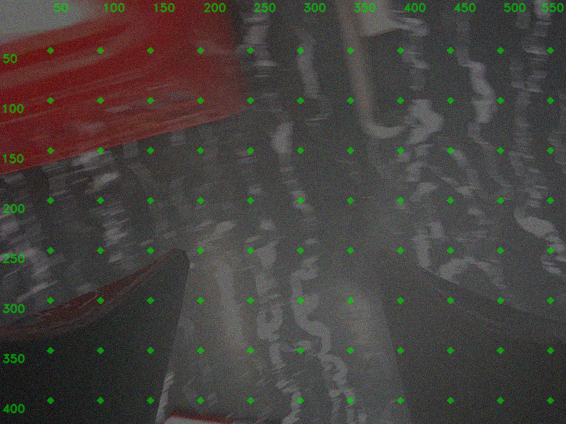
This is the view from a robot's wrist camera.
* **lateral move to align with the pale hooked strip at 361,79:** right by 66 mm
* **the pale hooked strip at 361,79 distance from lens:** 291 mm
